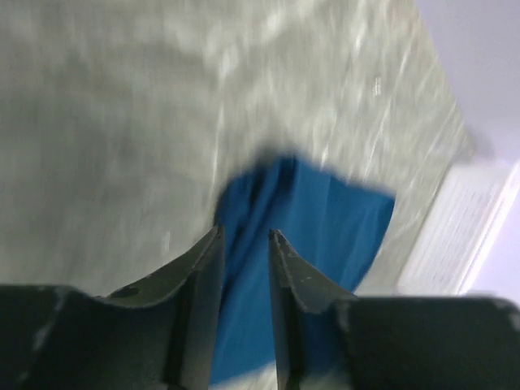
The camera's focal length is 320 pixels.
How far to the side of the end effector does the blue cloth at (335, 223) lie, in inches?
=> It comes to 3.3 inches right.
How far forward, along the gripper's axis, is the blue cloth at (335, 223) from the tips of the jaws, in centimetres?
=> Around 11.0 centimetres to go.
